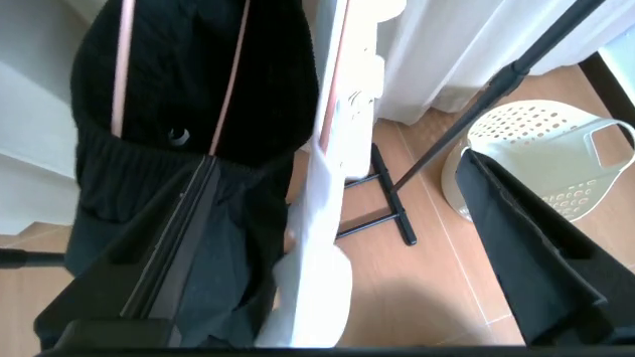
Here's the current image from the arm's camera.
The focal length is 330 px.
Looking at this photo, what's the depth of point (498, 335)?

112.7 cm

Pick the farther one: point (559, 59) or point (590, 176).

point (559, 59)

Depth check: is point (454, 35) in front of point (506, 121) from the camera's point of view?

yes

